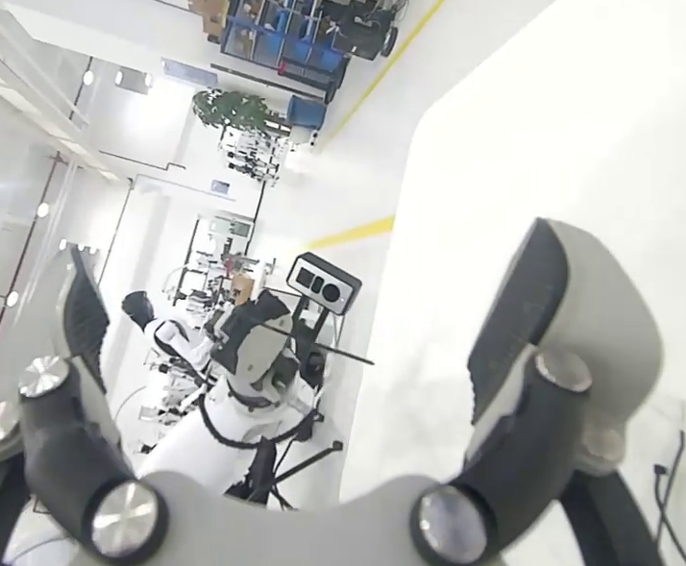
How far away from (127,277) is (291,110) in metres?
3.713

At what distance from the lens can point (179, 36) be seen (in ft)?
14.527

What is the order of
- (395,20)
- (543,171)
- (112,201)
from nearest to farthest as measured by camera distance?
1. (543,171)
2. (395,20)
3. (112,201)

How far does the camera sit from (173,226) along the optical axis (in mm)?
6567

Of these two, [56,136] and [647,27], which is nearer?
[647,27]

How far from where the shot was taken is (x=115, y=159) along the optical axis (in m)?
6.274

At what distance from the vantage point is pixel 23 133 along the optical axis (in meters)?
5.329

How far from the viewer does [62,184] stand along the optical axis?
20.539ft

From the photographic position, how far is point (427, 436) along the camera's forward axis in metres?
0.444

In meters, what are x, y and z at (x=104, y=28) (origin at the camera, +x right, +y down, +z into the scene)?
(-2.743, -2.926, 4.211)

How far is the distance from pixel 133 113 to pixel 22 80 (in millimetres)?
1718

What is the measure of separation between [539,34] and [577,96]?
0.122 m

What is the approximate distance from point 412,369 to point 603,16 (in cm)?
37.1

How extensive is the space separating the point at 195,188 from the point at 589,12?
679.4 centimetres

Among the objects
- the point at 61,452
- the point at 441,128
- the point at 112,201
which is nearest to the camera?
the point at 61,452

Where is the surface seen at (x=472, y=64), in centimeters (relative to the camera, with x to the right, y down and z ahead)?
(62.5, -107.9, 202.9)

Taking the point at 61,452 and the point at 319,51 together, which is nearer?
the point at 61,452

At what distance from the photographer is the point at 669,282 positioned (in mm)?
256

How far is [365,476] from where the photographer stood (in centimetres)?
55.1

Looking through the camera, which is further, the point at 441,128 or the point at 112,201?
the point at 112,201

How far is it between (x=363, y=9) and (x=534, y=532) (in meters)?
4.131

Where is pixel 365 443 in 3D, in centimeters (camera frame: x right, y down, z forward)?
(2.3, 19.2, 57.4)

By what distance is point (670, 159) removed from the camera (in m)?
0.268
